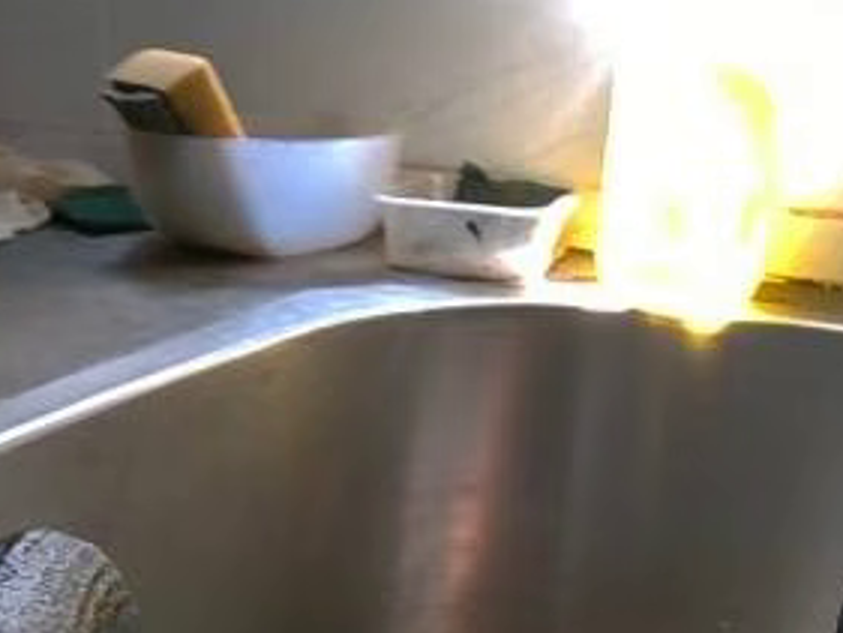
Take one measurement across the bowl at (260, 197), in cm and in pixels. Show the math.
Physical span ≈ 5.2 cm
Opposite edges: (259, 256), (262, 139)
Span in pixels = √((262 - 259)² + (256 - 139)²) = 117 px
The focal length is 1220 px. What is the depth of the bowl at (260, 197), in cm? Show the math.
Depth = focal length × physical span / span in pixels = 1220 × 5.2 / 117 = 54.2 cm
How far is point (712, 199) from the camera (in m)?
0.50
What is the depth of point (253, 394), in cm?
43.1
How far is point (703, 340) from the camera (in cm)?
50.5
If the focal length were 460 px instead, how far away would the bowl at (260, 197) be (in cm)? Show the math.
Depth = focal length × physical span / span in pixels = 460 × 5.2 / 117 = 20.4 cm
